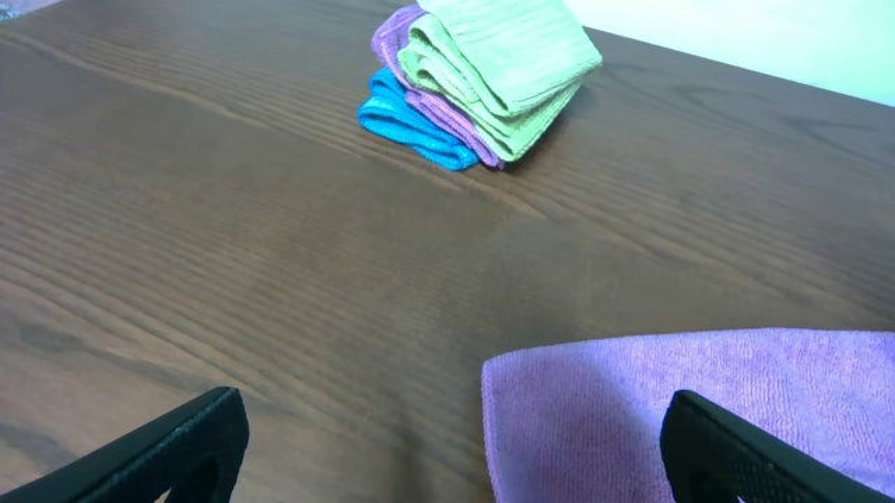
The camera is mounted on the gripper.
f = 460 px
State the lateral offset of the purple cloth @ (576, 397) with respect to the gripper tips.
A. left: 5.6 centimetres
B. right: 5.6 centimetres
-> B
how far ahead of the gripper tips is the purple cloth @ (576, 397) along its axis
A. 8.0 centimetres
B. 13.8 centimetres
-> A
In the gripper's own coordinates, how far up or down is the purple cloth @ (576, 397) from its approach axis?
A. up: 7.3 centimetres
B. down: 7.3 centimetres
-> B
